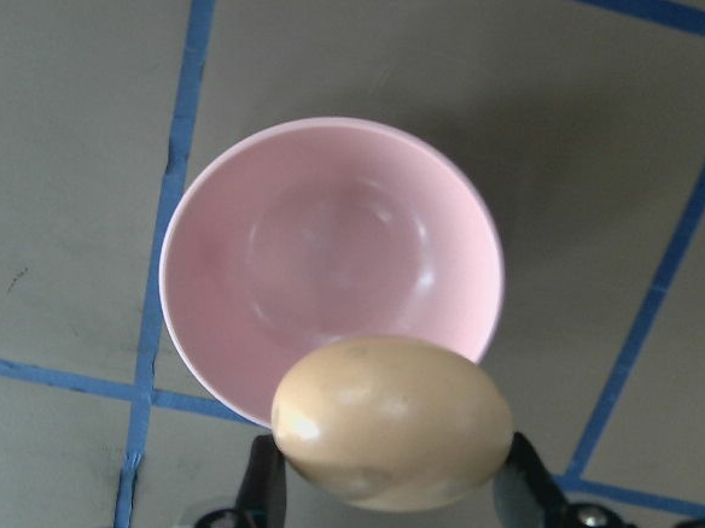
What is the depth value of pixel <537, 3>?
[1] 15.4 cm
[2] 23.6 cm
[3] 36.2 cm
2
What is the depth value of pixel <495, 423>?
[1] 9.1 cm
[2] 21.1 cm
[3] 13.8 cm
3
What is the depth value of pixel <73, 75>?
[1] 259.1 cm
[2] 118.2 cm
[3] 53.9 cm
[4] 24.6 cm
4
What is the depth value of pixel <318, 286>?
[1] 8.1 cm
[2] 14.7 cm
[3] 26.6 cm
[4] 4.5 cm
3
